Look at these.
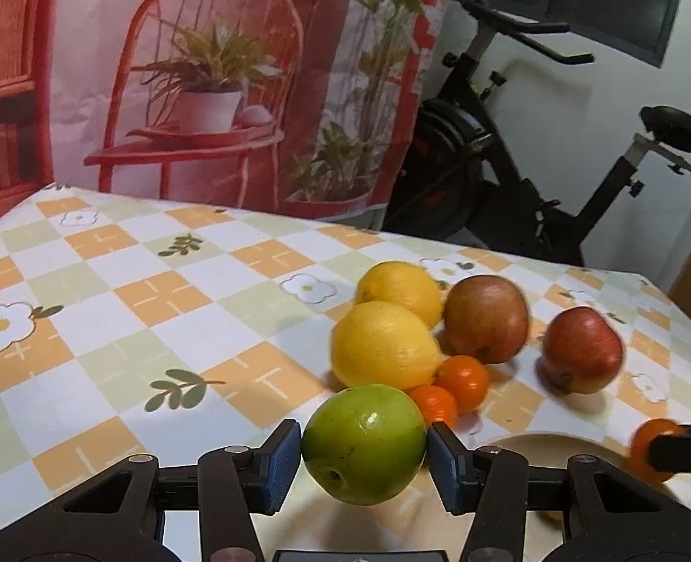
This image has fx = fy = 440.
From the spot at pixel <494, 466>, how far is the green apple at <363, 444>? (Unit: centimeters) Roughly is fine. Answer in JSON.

{"answer_cm": 5}

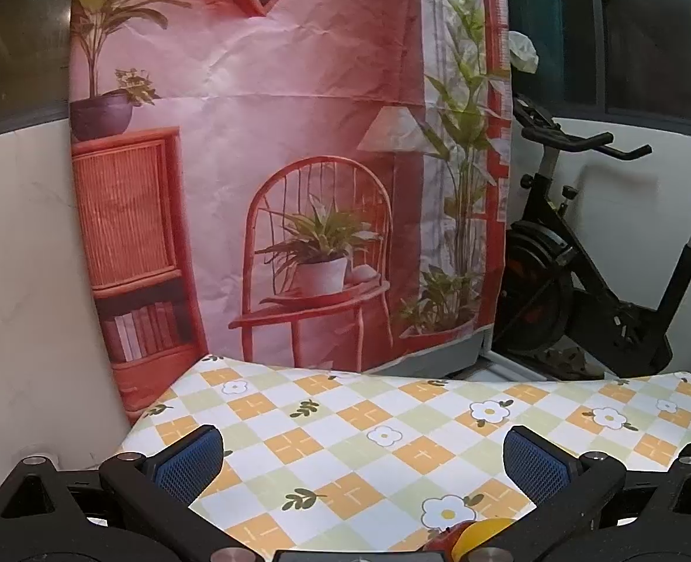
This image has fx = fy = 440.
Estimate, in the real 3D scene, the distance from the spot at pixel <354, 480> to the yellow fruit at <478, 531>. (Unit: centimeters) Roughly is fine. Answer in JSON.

{"answer_cm": 22}

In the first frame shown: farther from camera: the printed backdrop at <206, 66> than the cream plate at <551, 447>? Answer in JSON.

{"answer": true}

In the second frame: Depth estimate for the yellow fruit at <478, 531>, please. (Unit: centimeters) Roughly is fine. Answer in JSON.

{"answer_cm": 25}

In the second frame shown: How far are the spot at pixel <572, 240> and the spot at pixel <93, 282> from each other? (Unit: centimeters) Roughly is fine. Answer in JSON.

{"answer_cm": 139}

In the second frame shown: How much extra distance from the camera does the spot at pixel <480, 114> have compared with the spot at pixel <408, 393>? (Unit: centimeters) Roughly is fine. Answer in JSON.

{"answer_cm": 61}

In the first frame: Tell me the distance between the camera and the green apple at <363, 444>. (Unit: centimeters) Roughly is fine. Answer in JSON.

{"answer_cm": 13}

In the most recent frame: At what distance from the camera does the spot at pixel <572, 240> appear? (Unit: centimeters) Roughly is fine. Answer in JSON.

{"answer_cm": 134}

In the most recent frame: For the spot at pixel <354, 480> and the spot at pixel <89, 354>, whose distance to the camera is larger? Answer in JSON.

{"answer": "spot at pixel <89, 354>"}

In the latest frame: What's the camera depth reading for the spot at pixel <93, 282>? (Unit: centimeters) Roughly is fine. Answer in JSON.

{"answer_cm": 76}

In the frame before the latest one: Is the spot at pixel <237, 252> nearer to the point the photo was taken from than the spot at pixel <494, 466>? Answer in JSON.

{"answer": false}

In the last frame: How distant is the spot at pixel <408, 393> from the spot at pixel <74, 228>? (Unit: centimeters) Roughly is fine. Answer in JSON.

{"answer_cm": 90}

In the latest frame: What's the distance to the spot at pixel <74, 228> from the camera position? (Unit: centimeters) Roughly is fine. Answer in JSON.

{"answer_cm": 95}

